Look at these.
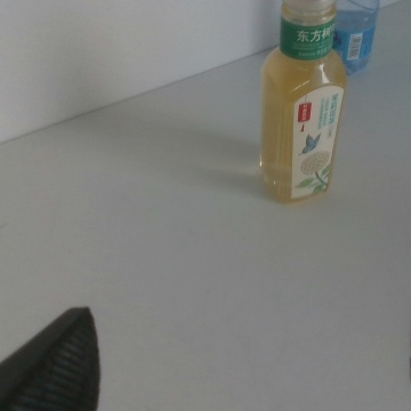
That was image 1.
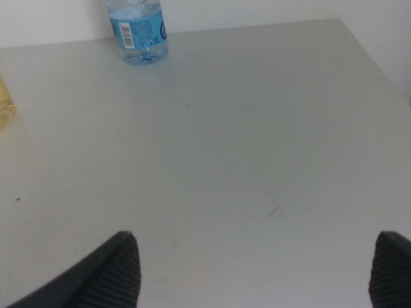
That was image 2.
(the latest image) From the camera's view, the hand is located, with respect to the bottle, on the right.
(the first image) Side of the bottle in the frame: right.
